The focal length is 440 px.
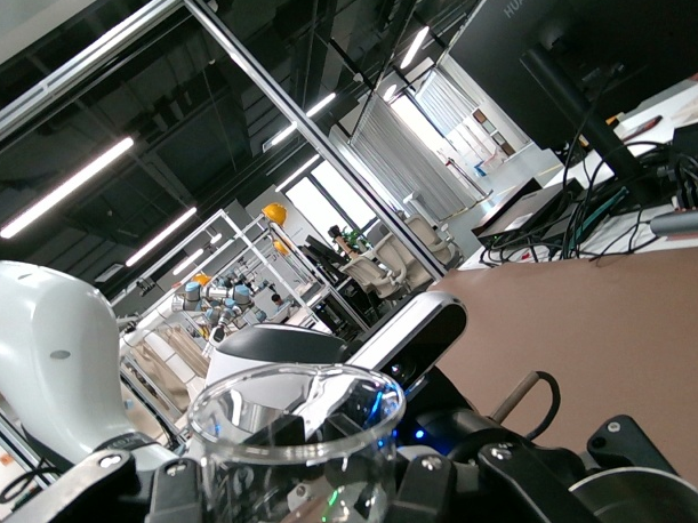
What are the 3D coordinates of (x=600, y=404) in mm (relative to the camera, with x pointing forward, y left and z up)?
(435, -248, -142)

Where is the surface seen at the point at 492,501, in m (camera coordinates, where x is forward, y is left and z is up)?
(0.098, -0.032, -0.054)

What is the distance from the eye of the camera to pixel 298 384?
0.138 m

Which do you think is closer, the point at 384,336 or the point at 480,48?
the point at 384,336

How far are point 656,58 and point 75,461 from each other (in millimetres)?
869

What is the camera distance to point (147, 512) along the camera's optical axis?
0.313ft

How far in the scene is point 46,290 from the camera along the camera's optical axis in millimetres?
363

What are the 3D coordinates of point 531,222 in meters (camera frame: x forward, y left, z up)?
(0.985, -0.407, 0.088)

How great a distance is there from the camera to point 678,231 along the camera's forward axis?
0.584 meters

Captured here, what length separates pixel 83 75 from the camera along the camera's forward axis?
124.3cm

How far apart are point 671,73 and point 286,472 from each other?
816mm

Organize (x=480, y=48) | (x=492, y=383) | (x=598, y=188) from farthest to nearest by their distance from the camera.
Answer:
(x=480, y=48) → (x=598, y=188) → (x=492, y=383)

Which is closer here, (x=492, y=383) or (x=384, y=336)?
(x=384, y=336)

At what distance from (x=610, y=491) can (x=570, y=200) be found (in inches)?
36.47

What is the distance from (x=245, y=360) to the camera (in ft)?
0.849

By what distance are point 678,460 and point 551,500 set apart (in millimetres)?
336

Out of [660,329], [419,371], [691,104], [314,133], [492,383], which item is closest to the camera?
[419,371]

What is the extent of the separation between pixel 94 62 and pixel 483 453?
4.859 feet

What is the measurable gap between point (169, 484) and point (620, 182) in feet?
2.743

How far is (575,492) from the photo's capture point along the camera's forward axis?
156 mm

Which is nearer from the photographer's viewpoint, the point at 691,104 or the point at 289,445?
the point at 289,445

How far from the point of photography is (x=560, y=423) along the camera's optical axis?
0.455 metres

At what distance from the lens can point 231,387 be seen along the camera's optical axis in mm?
131
